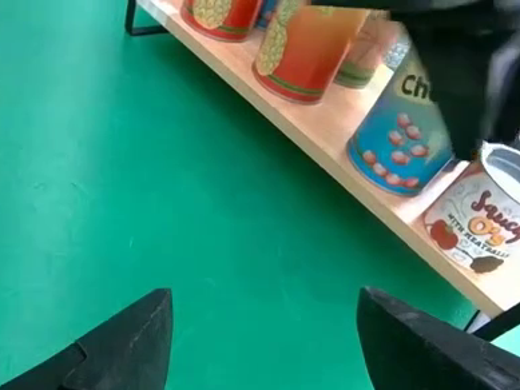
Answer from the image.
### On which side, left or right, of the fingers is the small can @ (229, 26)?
Left

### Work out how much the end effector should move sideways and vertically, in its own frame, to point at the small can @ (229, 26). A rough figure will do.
Left: 1cm / up: 9cm

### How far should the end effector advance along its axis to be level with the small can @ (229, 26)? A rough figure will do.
31cm

